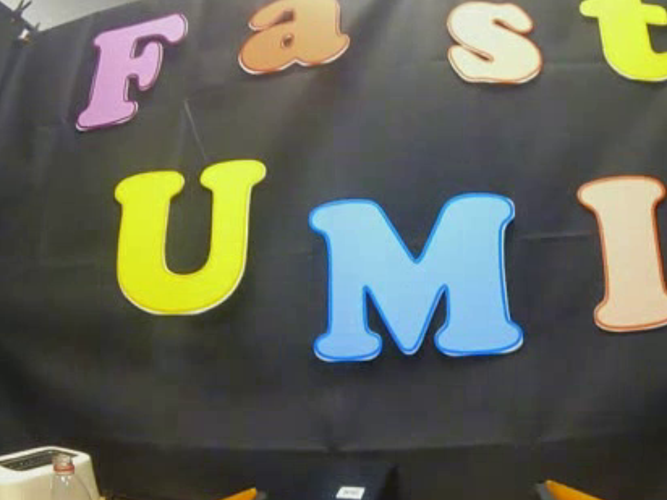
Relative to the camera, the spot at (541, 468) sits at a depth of 74.2 cm.
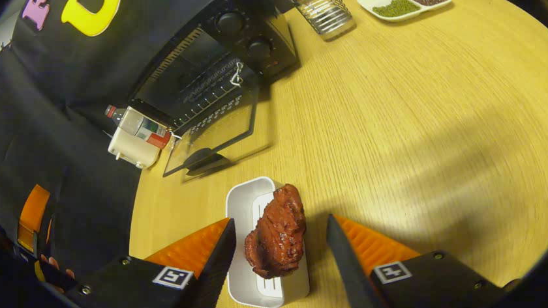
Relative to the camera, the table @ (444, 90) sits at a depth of 14.7 cm.
